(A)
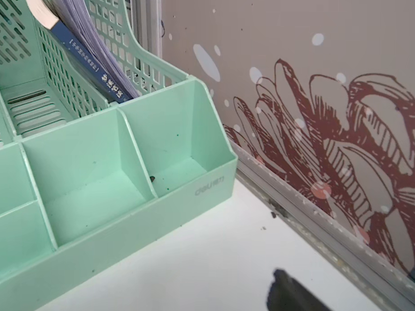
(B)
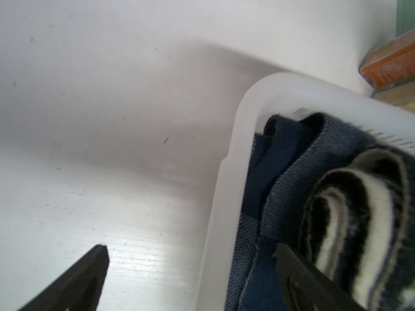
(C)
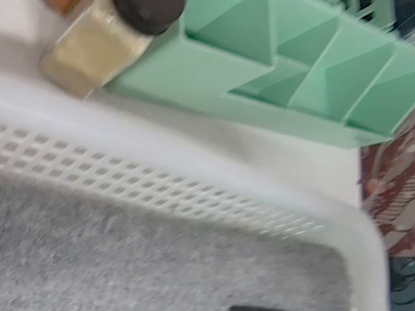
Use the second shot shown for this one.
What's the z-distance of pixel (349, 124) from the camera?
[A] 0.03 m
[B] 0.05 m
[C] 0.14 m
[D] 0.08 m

[C] 0.14 m

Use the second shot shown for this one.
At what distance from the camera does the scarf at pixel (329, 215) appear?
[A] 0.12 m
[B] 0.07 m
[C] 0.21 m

[A] 0.12 m

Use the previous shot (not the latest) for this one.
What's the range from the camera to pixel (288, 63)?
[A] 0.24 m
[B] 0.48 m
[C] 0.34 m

[A] 0.24 m

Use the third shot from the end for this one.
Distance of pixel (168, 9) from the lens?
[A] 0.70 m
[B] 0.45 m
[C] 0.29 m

[B] 0.45 m

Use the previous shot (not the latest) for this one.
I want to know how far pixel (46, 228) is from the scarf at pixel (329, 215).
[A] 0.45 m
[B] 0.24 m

[B] 0.24 m

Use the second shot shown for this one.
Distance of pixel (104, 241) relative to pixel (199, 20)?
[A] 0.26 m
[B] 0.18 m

[A] 0.26 m

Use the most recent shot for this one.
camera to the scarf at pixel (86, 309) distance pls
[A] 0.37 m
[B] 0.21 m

[B] 0.21 m

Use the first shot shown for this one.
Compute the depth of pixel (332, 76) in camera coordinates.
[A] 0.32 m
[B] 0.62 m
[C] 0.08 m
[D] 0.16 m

[A] 0.32 m

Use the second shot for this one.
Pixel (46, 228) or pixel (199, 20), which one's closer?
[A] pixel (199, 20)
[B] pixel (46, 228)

[B] pixel (46, 228)

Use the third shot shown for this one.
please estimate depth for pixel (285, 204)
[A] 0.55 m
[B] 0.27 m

[B] 0.27 m

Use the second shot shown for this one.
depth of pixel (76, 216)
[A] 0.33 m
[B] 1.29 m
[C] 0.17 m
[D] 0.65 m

[C] 0.17 m

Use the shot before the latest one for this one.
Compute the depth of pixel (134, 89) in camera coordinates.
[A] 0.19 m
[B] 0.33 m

[A] 0.19 m

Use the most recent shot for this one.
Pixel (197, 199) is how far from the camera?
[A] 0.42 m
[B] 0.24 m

[B] 0.24 m

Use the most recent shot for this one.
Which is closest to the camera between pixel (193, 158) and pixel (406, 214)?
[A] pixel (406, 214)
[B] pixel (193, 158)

[B] pixel (193, 158)

